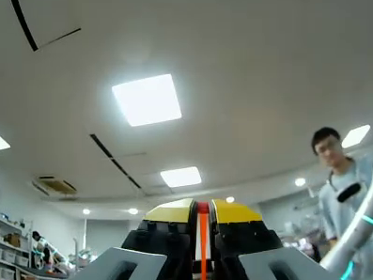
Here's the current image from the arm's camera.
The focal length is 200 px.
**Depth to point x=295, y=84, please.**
1.96 meters

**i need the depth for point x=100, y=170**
3.09 meters

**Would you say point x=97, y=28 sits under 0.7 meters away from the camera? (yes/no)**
No

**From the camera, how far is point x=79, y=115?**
2.06 meters

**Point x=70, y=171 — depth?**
3.08 meters

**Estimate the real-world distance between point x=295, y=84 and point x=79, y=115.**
2.51 meters

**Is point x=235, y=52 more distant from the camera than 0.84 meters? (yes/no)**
Yes

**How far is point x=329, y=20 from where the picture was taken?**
1.27 meters

